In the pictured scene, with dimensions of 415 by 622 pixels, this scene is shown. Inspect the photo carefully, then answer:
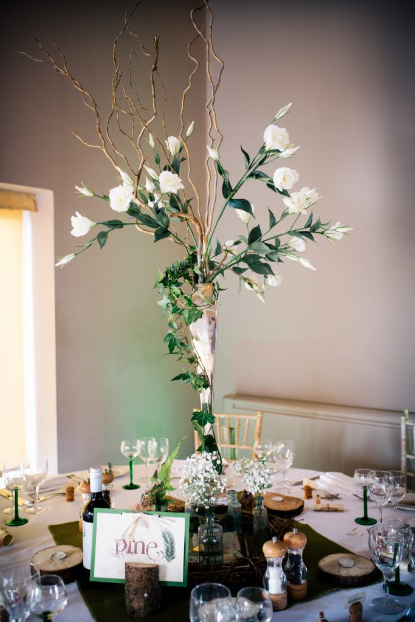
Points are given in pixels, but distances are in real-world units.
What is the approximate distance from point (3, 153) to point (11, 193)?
8.9 inches

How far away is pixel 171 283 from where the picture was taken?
62.5 inches

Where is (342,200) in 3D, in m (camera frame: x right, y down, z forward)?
(0.85, -0.69, 3.45)

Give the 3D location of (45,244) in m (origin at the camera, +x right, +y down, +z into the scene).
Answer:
(-0.96, -0.39, 3.24)

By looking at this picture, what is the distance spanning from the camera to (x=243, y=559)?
4.59 ft

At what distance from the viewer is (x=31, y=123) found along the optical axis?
310cm

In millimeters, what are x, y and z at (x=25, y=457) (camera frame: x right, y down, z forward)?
(-1088, 875, 3291)

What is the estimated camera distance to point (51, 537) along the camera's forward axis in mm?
1667

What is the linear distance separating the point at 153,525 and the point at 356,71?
10.1ft

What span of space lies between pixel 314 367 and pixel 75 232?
230cm

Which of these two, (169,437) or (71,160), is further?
(169,437)

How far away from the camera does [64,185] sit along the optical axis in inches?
128

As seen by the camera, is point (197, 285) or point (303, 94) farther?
point (303, 94)

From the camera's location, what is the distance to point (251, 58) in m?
3.80

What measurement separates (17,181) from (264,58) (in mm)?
1892

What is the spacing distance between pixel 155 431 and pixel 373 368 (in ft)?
5.03

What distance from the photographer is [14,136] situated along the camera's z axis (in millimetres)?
3029

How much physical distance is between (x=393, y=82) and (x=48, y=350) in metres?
2.59

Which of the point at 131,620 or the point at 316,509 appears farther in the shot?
the point at 316,509

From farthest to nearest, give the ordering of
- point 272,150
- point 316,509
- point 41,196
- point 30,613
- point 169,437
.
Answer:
point 169,437, point 41,196, point 316,509, point 272,150, point 30,613

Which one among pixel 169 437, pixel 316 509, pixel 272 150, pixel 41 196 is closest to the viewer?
pixel 272 150

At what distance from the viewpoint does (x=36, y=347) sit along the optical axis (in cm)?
329

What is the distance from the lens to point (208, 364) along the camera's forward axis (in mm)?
1654
